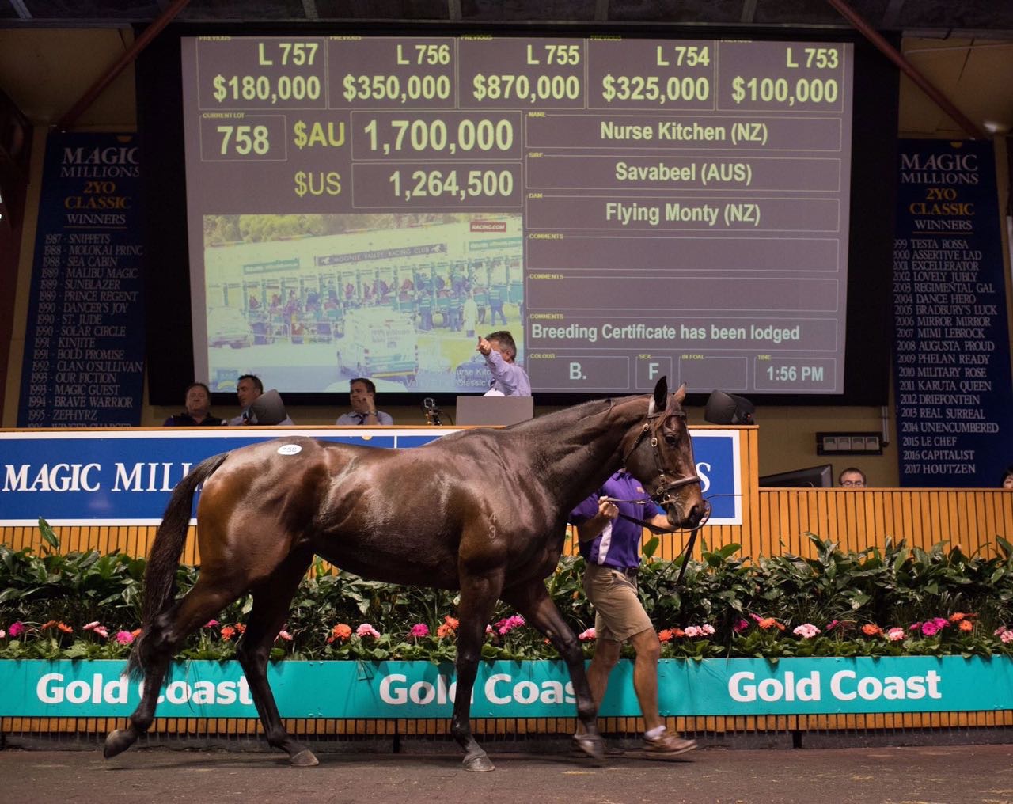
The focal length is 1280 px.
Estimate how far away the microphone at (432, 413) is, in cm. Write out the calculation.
Edges: (428, 397), (436, 425)
True size across the line of sight ≈ 22.1 cm
Size in the image = sqrt((436 - 428)^2 + (425 - 397)^2) = 29 px
Distance from the camera = focal length * true size / size in the image = 1280 * 22.1 / 29 = 975.4 cm
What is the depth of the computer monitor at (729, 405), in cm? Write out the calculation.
Edges: (704, 407), (754, 407)
True size across the line of sight ≈ 34.9 cm
Size in the image = 754 - 704 = 50 px
Distance from the camera = focal length * true size / size in the image = 1280 * 34.9 / 50 = 893.4 cm
